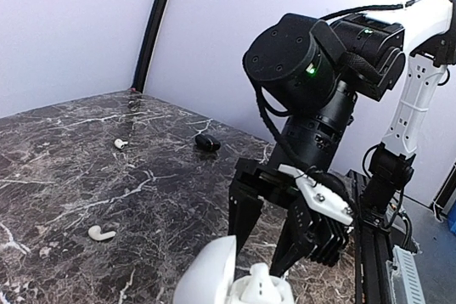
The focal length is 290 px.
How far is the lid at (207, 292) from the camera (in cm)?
8.0
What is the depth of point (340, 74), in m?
0.229
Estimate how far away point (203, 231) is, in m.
0.363
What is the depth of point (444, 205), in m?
0.742
